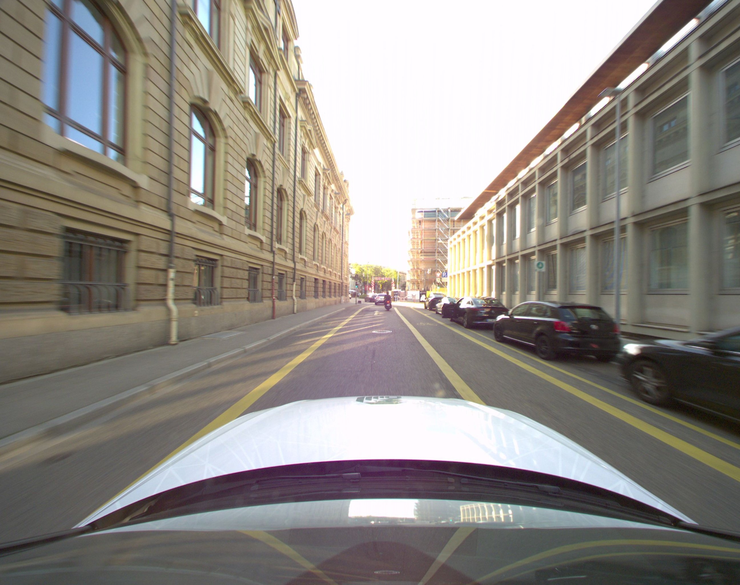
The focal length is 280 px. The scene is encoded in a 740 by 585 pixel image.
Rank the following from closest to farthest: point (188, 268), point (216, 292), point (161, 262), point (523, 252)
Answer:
point (161, 262) < point (188, 268) < point (216, 292) < point (523, 252)

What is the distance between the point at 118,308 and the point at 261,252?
25.3 feet

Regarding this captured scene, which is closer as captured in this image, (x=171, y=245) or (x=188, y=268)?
(x=171, y=245)

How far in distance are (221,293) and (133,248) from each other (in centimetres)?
369

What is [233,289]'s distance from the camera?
10.9 metres

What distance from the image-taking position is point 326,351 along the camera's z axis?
7445 millimetres

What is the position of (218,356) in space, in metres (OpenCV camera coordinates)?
(-3.67, 1.53, 6.50)

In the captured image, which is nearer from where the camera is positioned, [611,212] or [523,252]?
[611,212]

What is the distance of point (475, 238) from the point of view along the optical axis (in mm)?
27100

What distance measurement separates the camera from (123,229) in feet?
20.1

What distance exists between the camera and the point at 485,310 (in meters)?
11.6

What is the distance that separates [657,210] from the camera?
8638 mm

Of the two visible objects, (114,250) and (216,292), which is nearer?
(114,250)

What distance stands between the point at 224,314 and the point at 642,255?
1476cm

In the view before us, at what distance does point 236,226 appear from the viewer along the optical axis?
439 inches

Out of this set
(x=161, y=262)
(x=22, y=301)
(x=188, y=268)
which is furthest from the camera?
(x=188, y=268)

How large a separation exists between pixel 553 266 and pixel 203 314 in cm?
1664

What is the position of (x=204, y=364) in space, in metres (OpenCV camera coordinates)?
(-3.61, 1.52, 5.85)

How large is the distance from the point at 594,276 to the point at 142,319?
15411 millimetres

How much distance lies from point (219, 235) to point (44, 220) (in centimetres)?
553

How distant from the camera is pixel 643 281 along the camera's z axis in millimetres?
9460

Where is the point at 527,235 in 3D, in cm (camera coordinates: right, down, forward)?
(949, -343, 1730)

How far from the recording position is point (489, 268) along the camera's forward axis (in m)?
23.2
